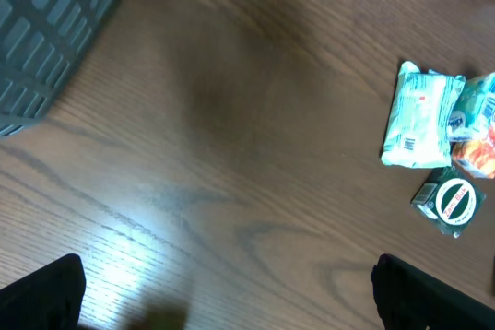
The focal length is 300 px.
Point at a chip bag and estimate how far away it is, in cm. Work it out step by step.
Pixel: (418, 148)
Edges: (414, 167), (433, 73)
Size in pixels = sqrt((433 - 414)^2 + (167 - 73)^2) = 96 px
True size ≈ 10.9 cm
Depth = focal length * true size / size in pixels = 300 * 10.9 / 96 = 34.1 cm
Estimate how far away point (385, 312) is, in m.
0.086
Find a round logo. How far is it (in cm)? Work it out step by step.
Pixel: (456, 194)
Edges: (456, 178), (456, 225)
Size in pixels = 225 - 178 = 47 px
True size ≈ 5.7 cm
Depth = focal length * true size / size in pixels = 300 * 5.7 / 47 = 36.4 cm
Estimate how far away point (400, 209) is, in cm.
37.2
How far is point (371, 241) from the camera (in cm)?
36.7
